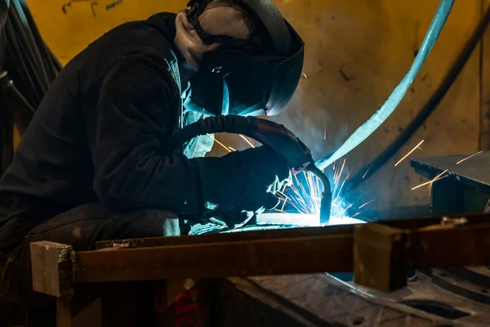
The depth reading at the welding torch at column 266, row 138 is 1.65 metres.
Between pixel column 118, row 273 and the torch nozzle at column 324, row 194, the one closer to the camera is pixel column 118, row 273.
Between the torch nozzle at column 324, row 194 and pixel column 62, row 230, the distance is 0.59 metres.
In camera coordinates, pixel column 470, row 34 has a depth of 2.15 metres.
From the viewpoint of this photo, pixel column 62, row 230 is 1.56 metres away.
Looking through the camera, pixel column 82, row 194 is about 1.68 metres away.
